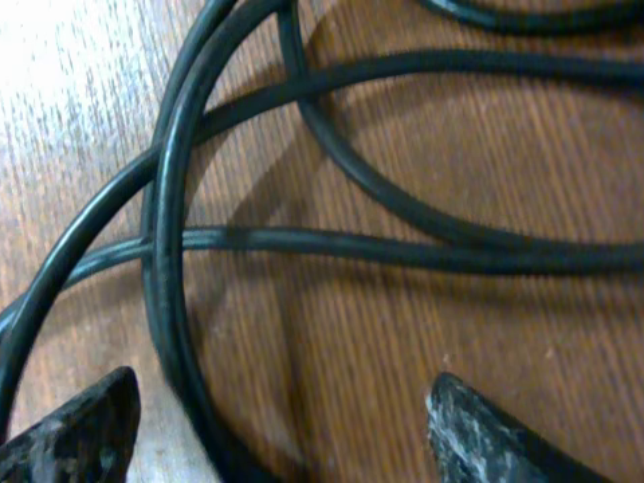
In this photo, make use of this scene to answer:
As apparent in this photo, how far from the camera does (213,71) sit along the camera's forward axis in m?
0.098

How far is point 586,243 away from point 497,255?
2.2cm

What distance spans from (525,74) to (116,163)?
0.350 feet

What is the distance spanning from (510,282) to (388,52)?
0.065 meters

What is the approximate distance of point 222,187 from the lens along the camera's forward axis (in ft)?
0.365

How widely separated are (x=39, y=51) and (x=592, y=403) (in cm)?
16.8

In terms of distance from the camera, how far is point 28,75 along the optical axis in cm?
11.6

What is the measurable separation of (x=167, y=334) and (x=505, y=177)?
0.288 ft

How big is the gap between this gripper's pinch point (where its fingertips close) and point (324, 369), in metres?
0.014

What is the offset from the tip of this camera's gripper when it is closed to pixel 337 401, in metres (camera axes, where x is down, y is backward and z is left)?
(0.004, -0.010, -0.011)

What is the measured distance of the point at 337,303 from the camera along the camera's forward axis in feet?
0.351

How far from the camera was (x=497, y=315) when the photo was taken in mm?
105

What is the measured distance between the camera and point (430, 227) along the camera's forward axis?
0.106 meters

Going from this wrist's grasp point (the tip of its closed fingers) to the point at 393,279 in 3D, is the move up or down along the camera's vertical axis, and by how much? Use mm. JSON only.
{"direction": "up", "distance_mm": 25}

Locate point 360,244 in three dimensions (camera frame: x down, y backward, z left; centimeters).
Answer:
(0.1, -10.2, -0.9)

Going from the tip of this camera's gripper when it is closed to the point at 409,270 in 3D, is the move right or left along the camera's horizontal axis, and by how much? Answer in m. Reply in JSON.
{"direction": "right", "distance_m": 0.029}

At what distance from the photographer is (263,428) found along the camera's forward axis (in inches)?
4.11

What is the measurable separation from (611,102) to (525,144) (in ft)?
0.074

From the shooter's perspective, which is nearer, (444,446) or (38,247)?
(444,446)

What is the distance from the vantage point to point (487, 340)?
105 mm

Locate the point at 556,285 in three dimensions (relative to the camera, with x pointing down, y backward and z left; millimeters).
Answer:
(10, -106, -54)

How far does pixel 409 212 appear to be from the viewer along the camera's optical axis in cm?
10.6

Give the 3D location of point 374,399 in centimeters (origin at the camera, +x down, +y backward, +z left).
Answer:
(3.7, -10.4, -1.2)
